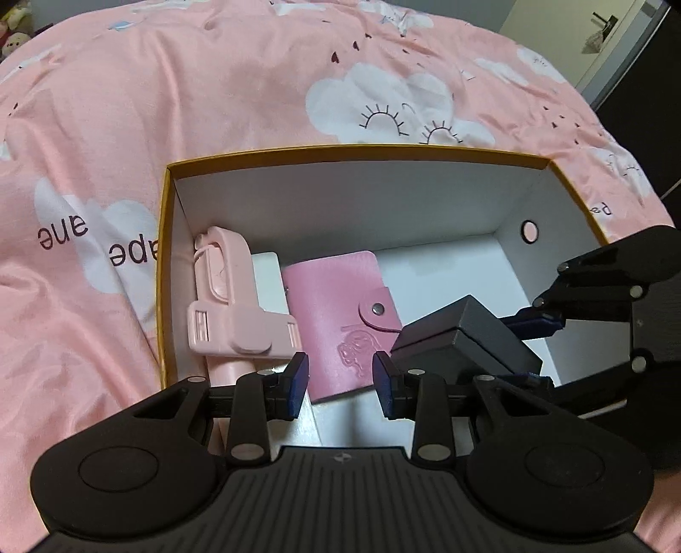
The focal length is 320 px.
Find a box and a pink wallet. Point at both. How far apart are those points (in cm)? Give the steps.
Box: pixel (441, 215), depth: about 25.3 cm
Pink wallet: pixel (341, 306), depth: about 22.3 cm
Gap in the image plane: about 11.1 cm
Depth gap = 25.3 - 22.3 = 3.0 cm
Distance = sqrt(gap in the image plane^2 + depth gap^2) = sqrt(11.1^2 + 3.0^2) = 11.5 cm
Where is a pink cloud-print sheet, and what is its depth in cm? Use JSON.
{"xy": [114, 95], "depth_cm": 18.3}
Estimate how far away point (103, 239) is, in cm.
17.3
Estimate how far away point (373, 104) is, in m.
0.302
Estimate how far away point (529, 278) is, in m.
0.272
